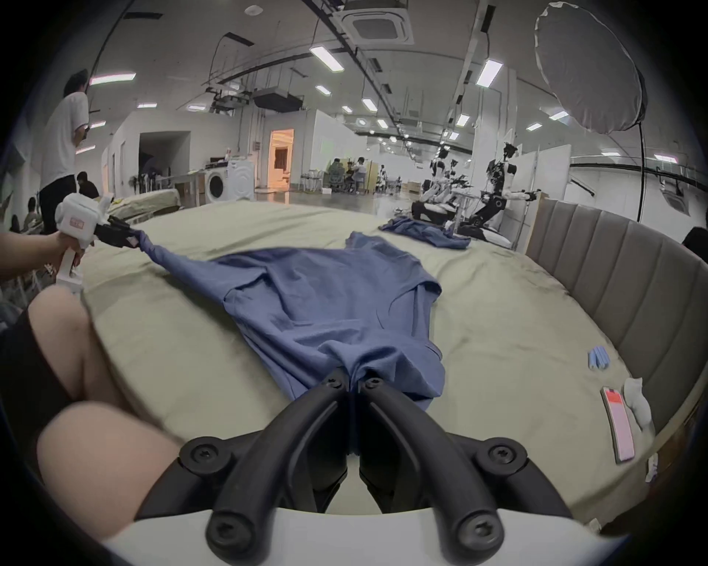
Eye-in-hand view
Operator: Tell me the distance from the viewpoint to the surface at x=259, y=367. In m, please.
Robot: 0.197 metres
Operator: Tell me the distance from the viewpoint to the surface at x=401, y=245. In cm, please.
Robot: 65.2 centimetres
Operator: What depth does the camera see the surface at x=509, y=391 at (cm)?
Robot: 19.5 centimetres
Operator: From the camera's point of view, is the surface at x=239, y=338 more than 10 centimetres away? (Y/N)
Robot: Y
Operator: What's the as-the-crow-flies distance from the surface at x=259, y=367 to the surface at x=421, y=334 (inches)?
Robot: 7.6 inches
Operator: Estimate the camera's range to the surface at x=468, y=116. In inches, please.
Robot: 185.4 inches
